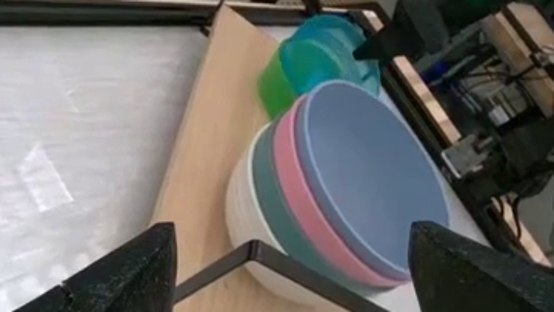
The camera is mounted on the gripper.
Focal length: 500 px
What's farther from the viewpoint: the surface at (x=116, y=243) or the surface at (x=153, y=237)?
The surface at (x=116, y=243)
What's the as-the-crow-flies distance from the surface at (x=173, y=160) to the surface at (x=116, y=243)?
About 7.9cm
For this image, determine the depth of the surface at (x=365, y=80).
About 53.9cm
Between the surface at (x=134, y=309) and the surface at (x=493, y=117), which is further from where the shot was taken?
The surface at (x=493, y=117)
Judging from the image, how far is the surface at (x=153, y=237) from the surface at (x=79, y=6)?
About 42.3cm
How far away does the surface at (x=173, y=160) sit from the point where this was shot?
About 40.3cm
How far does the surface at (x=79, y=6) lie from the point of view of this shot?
About 45.4cm
